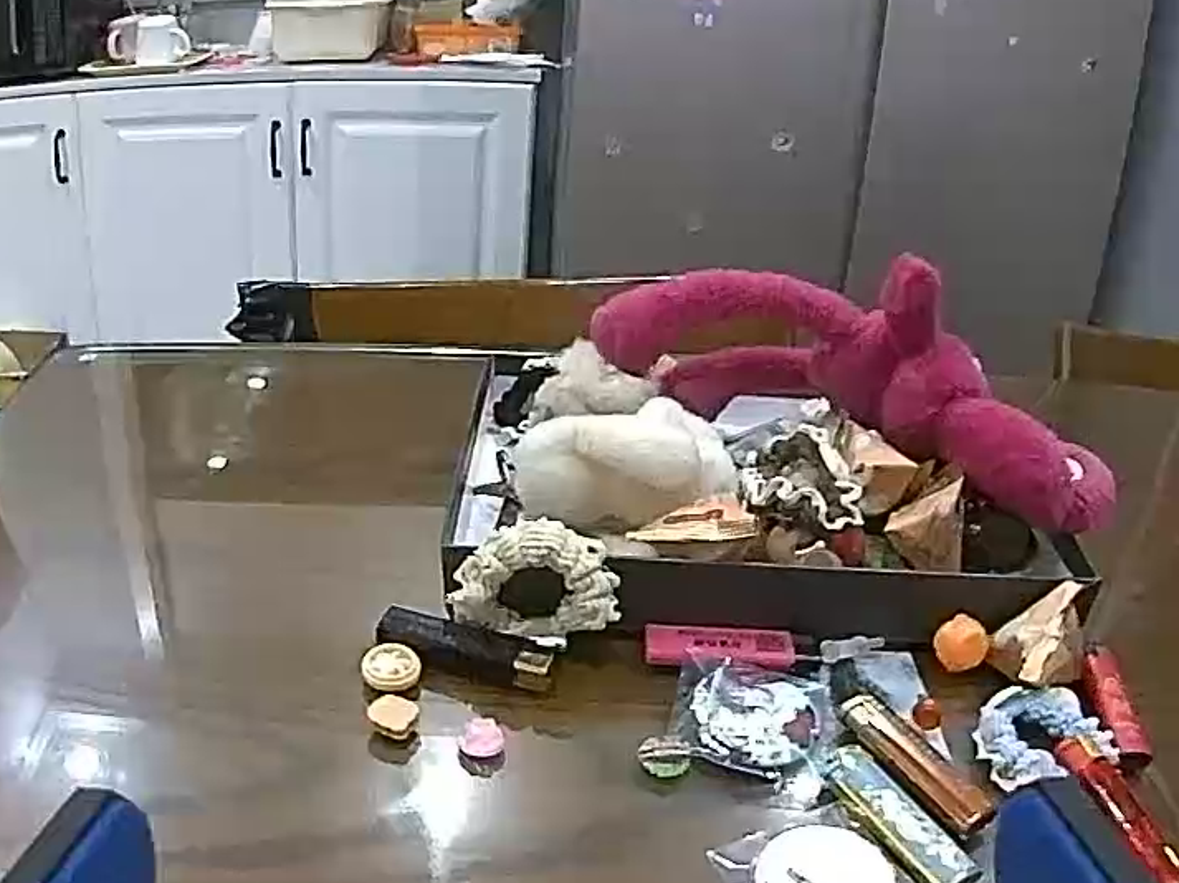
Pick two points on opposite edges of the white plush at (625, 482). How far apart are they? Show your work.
True size ≈ 5.2 cm
Opposite edges: (611, 415), (634, 525)
Apparent size = sqrt((634 - 611)^2 + (525 - 415)^2) = 112 px
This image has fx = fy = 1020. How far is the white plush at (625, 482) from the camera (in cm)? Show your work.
Distance from the camera = focal length * true size / apparent size = 1020 * 5.2 / 112 = 47.4 cm
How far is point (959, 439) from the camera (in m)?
0.477
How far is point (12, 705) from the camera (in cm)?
39.0
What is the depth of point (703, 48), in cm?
133.6
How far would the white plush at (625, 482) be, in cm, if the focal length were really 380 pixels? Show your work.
Distance from the camera = focal length * true size / apparent size = 380 * 5.2 / 112 = 17.6 cm
